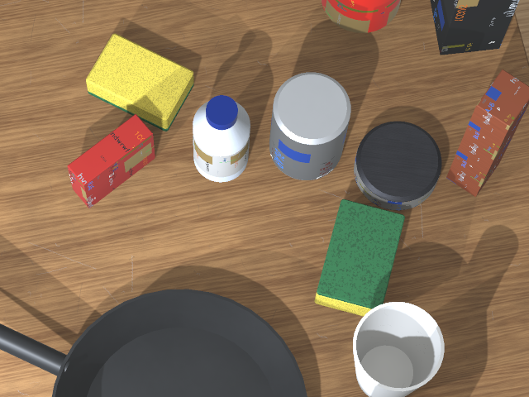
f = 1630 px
(1) Depth of the sponge at pixel [359, 258] from the viewer?
(1) 2.41m (2) 1.57m (3) 3.70m
Solution: 2
(2) how far apart the can at pixel [309, 126] and the bottle at pixel [221, 139]
(1) 0.15m (2) 0.26m (3) 0.05m (4) 0.08m
Solution: 4
(3) In this image, is the bottle at pixel [221, 139] over 3m away from the camera?
(1) Yes (2) No
Solution: 2
(4) What's the camera's distance to the can at pixel [309, 126]?
(1) 15.04m (2) 3.28m (3) 7.03m (4) 1.53m
Solution: 4
(5) how far the surface at [273, 78] from the sponge at pixel [359, 258]
(1) 0.15m (2) 0.22m
Solution: 2
(6) So how far away from us is the surface at [424, 237] in this picture?
(1) 3.33m (2) 1.62m
Solution: 2
